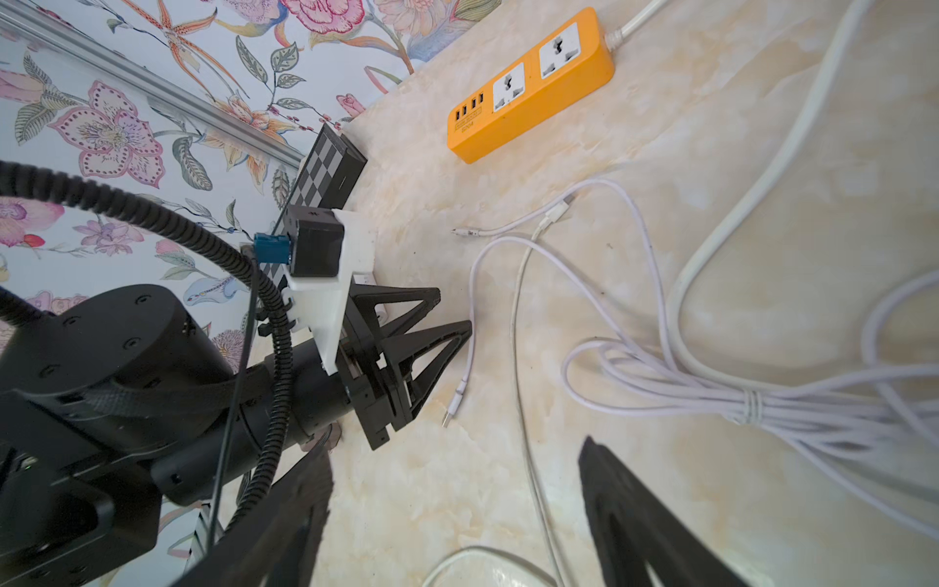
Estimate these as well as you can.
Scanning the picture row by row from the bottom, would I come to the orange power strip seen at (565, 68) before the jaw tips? No.
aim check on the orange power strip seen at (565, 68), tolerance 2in No
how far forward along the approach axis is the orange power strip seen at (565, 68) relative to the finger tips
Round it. That'd be 9in.
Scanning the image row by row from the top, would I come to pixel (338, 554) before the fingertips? No.
